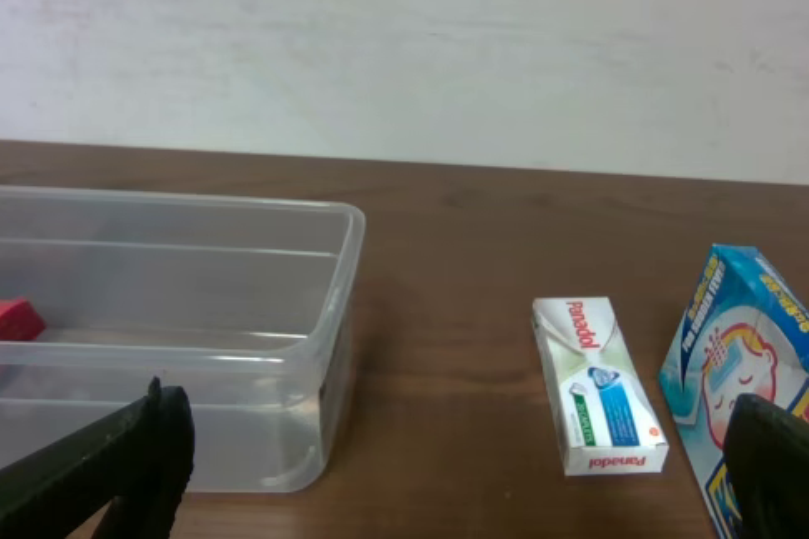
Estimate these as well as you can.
Pulling the container at (187, 288) to centre it in the picture: is the trailing edge its right or left side? -> Left
Is the container at (187, 288) closest to the left or right edge of the photo? -> Left
